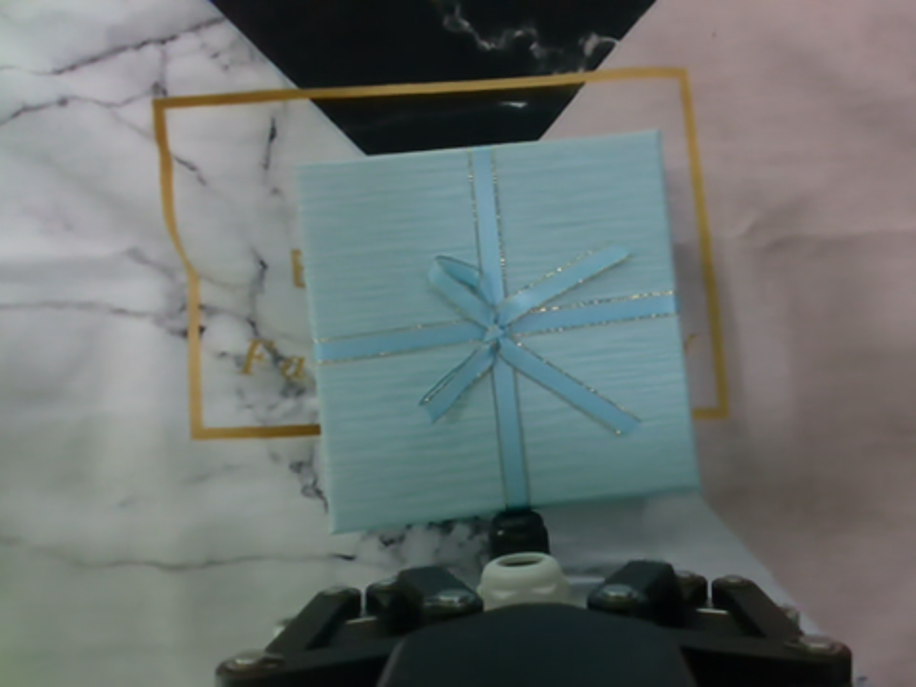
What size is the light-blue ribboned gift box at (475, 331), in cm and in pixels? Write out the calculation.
Actual span ≈ 14.8 cm
Endpoints: (315, 349), (675, 309)
Apparent span = √((675 − 315)² + (349 − 309)²) = 362 px
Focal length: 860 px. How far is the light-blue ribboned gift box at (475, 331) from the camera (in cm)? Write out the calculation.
Distance from the camera = focal length × actual span ÷ apparent span = 860 × 14.8 ÷ 362 = 35.2 cm
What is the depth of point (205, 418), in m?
0.412
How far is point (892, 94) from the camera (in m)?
0.436
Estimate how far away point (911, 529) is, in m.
0.432
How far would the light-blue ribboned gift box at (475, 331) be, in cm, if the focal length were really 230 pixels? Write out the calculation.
Distance from the camera = focal length × actual span ÷ apparent span = 230 × 14.8 ÷ 362 = 9.4 cm
